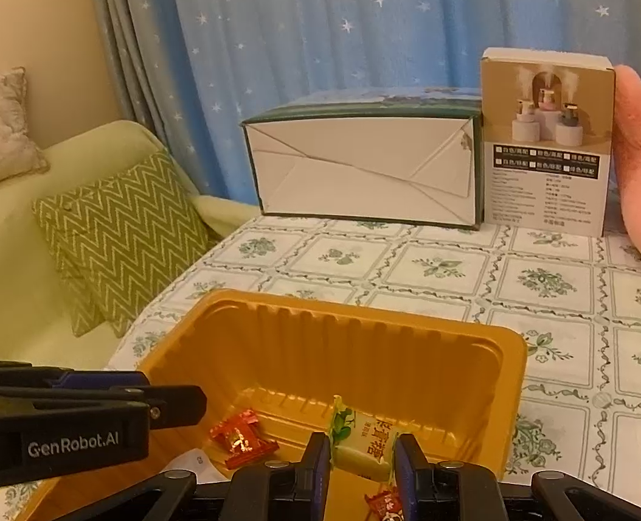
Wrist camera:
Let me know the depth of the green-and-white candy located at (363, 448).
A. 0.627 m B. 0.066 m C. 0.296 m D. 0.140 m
D
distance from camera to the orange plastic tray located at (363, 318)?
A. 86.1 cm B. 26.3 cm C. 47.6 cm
B
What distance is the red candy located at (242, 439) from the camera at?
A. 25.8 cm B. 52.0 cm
A
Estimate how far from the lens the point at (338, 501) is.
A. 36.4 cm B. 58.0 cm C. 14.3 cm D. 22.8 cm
D
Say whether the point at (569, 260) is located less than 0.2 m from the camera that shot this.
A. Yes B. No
B
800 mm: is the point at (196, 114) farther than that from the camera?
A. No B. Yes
B
